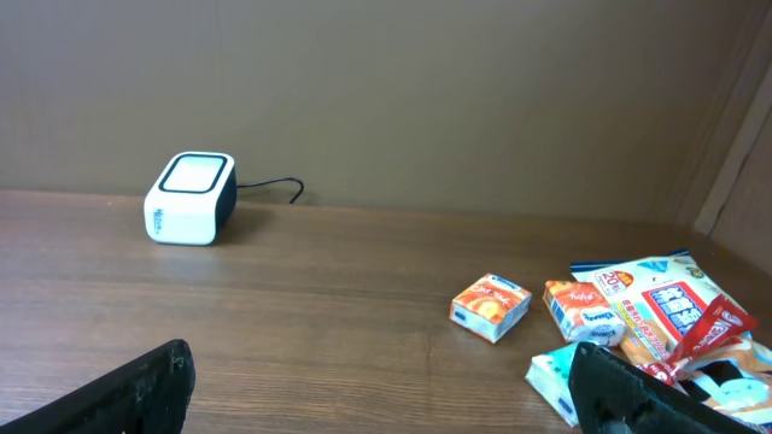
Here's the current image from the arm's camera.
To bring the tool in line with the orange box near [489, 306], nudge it right.
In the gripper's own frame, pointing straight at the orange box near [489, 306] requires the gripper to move down.
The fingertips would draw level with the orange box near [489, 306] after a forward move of 23.4 centimetres.
